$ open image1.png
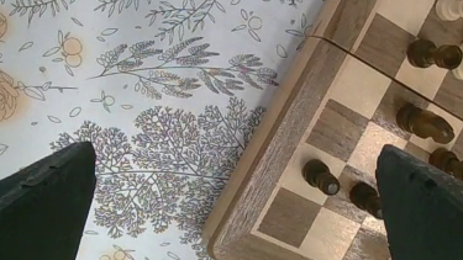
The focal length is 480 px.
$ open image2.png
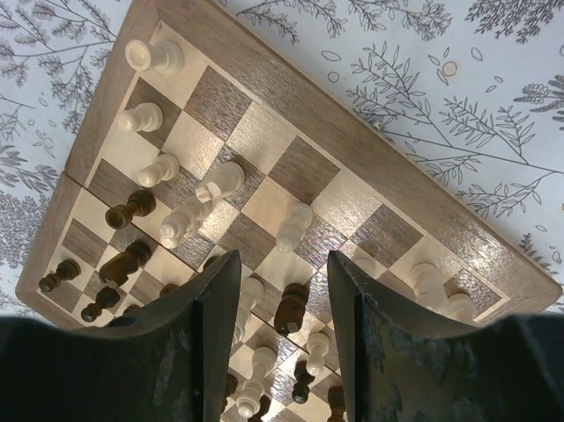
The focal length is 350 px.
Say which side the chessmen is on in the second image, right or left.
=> left
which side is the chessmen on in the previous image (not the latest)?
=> right
